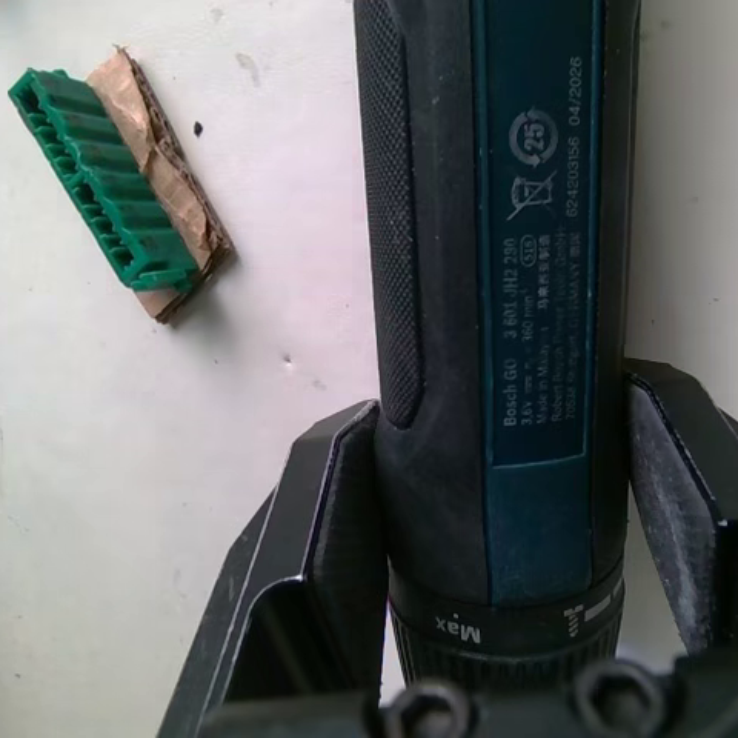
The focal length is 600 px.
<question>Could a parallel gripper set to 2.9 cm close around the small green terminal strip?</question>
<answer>yes</answer>
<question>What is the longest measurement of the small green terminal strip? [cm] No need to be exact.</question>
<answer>4</answer>
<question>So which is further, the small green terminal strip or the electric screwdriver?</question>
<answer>small green terminal strip</answer>
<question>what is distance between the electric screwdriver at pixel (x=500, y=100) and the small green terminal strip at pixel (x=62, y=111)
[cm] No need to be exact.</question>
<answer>9</answer>
